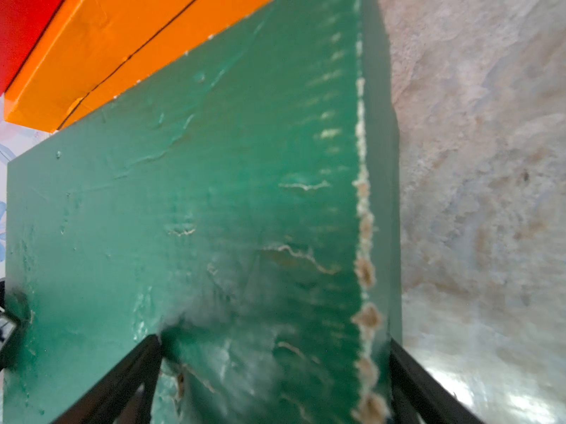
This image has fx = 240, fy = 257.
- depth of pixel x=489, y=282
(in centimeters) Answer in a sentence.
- Seen from the camera, pixel x=489, y=282 lies at a depth of 13.0 cm.
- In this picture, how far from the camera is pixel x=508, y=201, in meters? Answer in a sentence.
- In this image, the depth of pixel x=508, y=201 is roughly 0.127 m.
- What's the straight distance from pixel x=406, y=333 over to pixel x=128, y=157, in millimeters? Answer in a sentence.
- The segment joining pixel x=406, y=333 and pixel x=128, y=157 has a length of 180 mm.
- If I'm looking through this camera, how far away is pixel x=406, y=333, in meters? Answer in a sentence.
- Looking through the camera, pixel x=406, y=333 is about 0.150 m away.
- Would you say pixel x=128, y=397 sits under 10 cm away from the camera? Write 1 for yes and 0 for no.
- 1
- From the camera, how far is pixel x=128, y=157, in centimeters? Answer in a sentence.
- From the lens, pixel x=128, y=157 is about 10.8 cm away.
